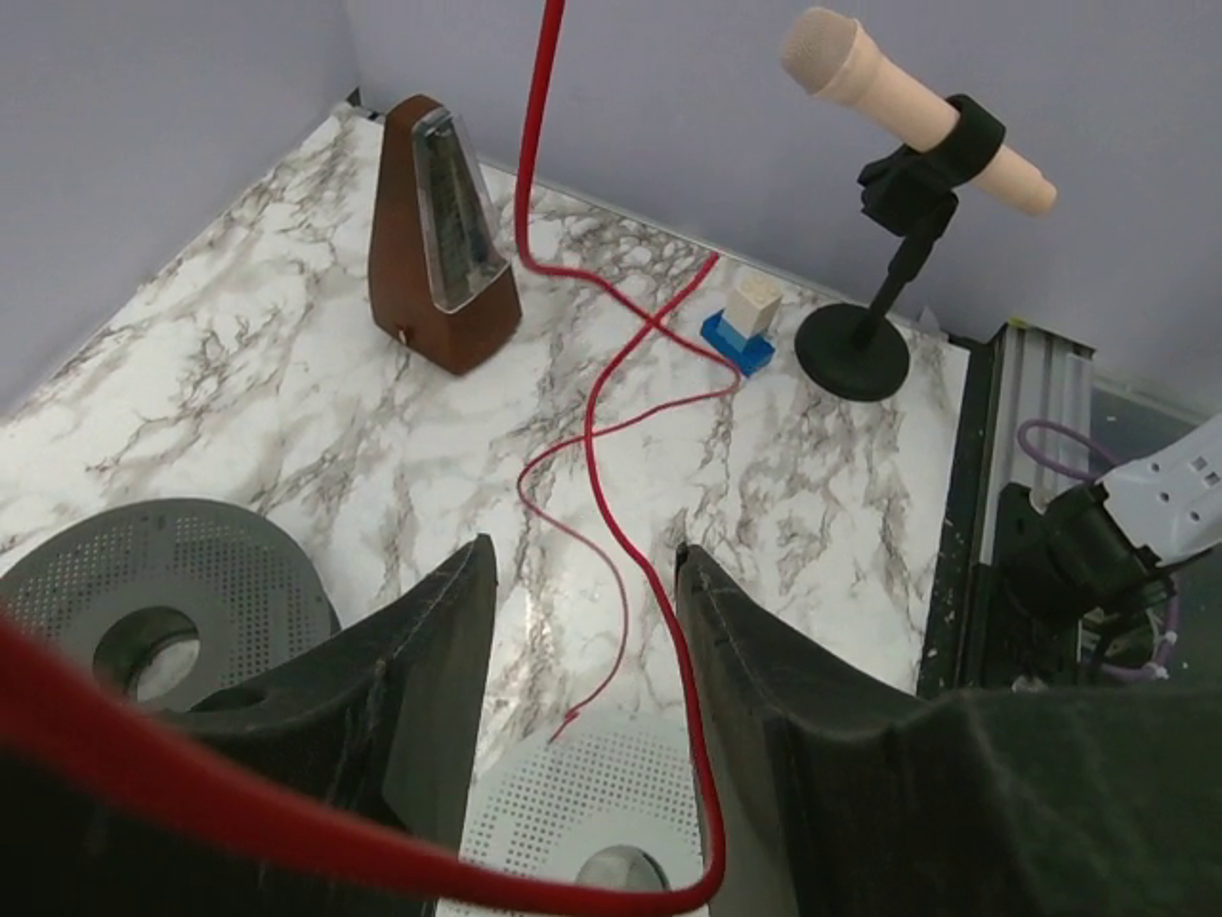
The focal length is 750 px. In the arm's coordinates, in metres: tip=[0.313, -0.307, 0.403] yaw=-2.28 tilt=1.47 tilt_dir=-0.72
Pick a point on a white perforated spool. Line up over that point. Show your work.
White perforated spool: pixel (608, 784)
Going straight down, the gripper lands at: (524, 821)
Error right in the image ≈ 0.046 m
Error up in the image ≈ 0.021 m
Image right, in the arm's axes = (cos(yaw), sin(yaw)) = (cos(-2.28), sin(-2.28)) = (-0.651, -0.759)
Image up, in the arm's axes = (-sin(yaw), cos(yaw)) = (0.759, -0.651)
Move = error right × image right + error up × image up = 0.046 × (-0.651, -0.759) + 0.021 × (0.759, -0.651) = (-0.014, -0.049) m
New position = tip + move = (0.313, -0.307) + (-0.014, -0.049) = (0.299, -0.356) m
Distance to move = √((-0.014)² + (-0.049)²) = 0.051 m
Already lined up (within 0.02 m)? 0.051 ≥ 0.02, so no
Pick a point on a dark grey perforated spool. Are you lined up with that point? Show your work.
Dark grey perforated spool: pixel (146, 574)
Going straight down, the gripper lands at: (524, 821)
Error right in the image ≈ -0.236 m
Error up in the image ≈ 0.129 m
Image right, in the arm's axes = (cos(yaw), sin(yaw)) = (cos(-2.28), sin(-2.28)) = (-0.651, -0.759)
Image up, in the arm's axes = (-sin(yaw), cos(yaw)) = (0.759, -0.651)
Move = error right × image right + error up × image up = -0.236 × (-0.651, -0.759) + 0.129 × (0.759, -0.651) = (0.252, 0.095) m
New position = tip + move = (0.313, -0.307) + (0.252, 0.095) = (0.565, -0.212) m
Distance to move = √(0.252² + 0.095²) = 0.269 m
Lined up (within 0.02 m)? 0.269 ≥ 0.02, so no
